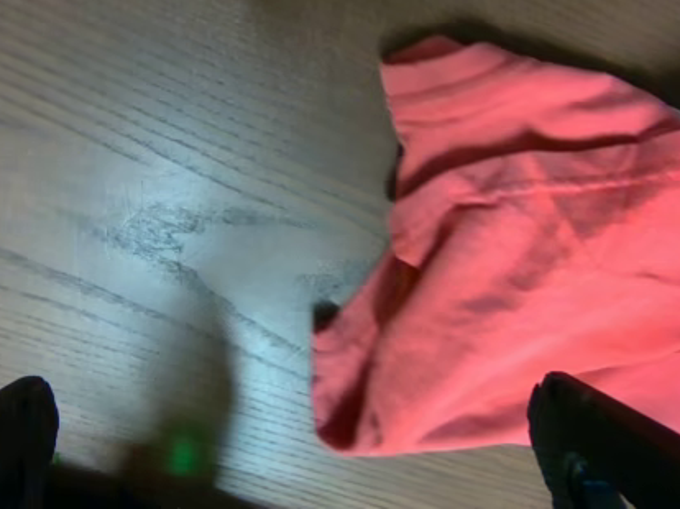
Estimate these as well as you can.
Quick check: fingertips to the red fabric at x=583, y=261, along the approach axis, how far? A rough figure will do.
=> 0.14 m
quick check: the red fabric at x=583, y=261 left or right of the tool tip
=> right
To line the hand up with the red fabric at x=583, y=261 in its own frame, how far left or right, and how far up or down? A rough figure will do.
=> 0.14 m right, 0.06 m down
